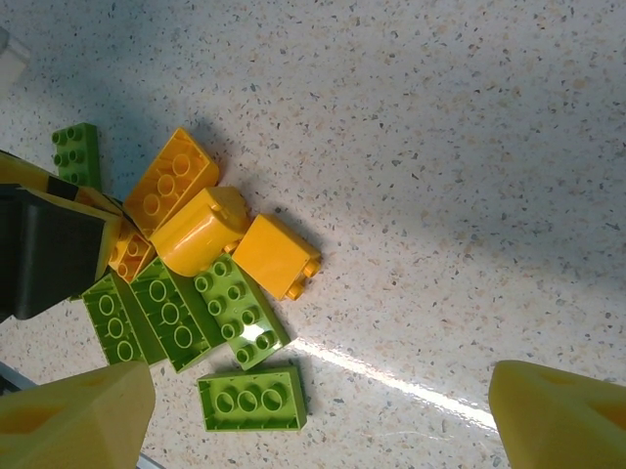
If you number the objects in this photo along a horizontal line so that the green lego located at (242, 401) gets a larger number than the green brick located at (76, 158), do you start counting from the right or left?
Left.

If we keep only the pixel columns to the right of the green brick located at (76, 158)'s center, is the green lego located at (242, 401)'s center kept?
Yes.

